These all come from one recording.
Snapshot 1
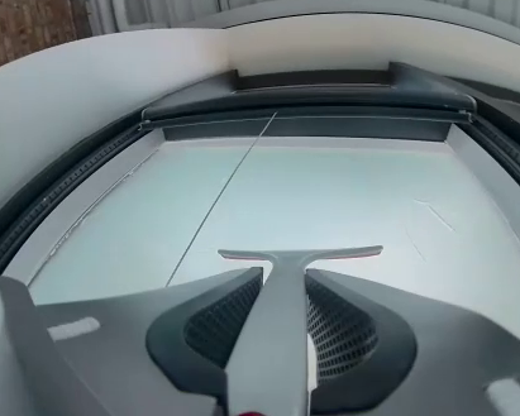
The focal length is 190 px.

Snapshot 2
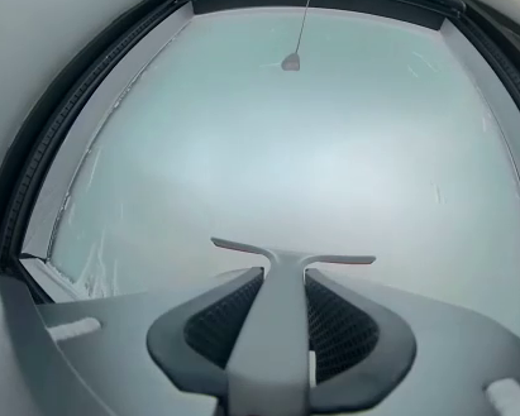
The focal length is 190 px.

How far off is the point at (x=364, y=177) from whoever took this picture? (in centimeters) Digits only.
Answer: 19.7
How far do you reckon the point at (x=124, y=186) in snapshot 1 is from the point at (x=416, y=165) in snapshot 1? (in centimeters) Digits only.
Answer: 61.3
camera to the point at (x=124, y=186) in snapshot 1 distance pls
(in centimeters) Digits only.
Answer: 40.1
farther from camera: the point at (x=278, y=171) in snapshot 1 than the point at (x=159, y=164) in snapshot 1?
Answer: No
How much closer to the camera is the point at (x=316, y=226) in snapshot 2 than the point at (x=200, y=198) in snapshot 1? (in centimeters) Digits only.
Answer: 13.1
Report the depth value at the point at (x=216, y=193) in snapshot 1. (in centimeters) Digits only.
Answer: 32.2
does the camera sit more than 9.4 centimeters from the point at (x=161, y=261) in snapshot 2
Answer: Yes
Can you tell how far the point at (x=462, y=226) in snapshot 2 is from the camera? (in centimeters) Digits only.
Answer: 15.7
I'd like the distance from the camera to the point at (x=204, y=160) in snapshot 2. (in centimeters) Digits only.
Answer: 24.1
